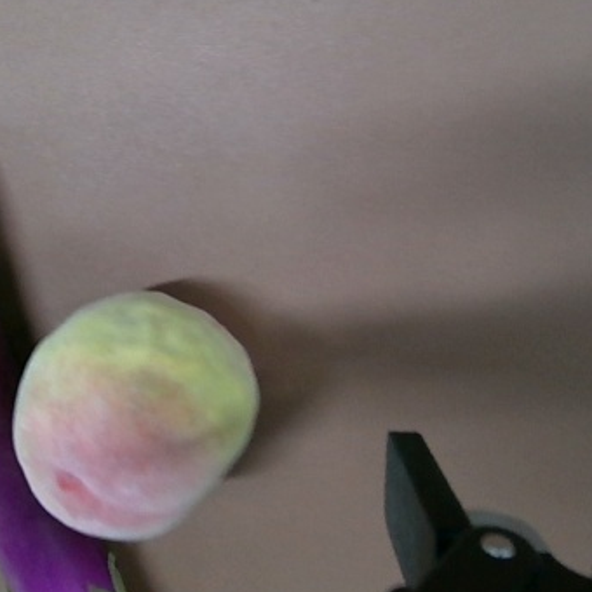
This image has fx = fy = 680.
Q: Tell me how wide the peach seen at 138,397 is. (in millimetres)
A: approx. 76 mm
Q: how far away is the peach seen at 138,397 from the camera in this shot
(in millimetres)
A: approx. 191 mm
